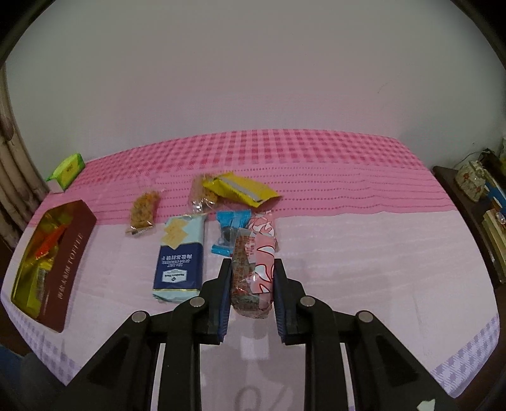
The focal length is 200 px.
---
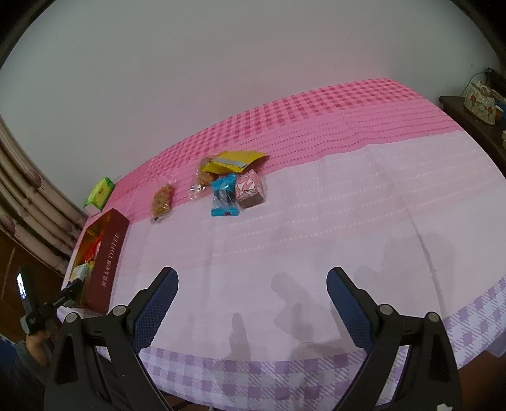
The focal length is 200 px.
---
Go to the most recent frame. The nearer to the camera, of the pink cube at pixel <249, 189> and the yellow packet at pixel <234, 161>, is the pink cube.
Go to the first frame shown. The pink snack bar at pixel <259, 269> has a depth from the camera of 10.4 centimetres.
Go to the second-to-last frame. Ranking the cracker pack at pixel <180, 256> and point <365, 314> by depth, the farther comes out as the cracker pack at pixel <180, 256>.
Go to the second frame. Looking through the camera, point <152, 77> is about 38.0 centimetres away.
